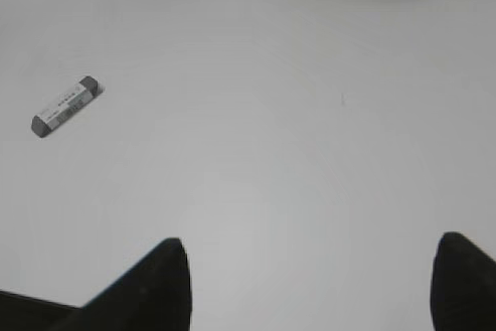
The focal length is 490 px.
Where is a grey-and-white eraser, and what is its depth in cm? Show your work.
Pixel: (77, 98)
Edge pixels: (34, 131), (97, 80)
Size in pixels = sqrt((97 - 34)^2 + (131 - 80)^2) = 81 px
True size ≈ 6.5 cm
Distance = focal length * true size / size in pixels = 490 * 6.5 / 81 = 39.3 cm
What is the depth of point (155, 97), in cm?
42.8
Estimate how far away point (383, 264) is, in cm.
34.9
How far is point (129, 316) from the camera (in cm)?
8.5
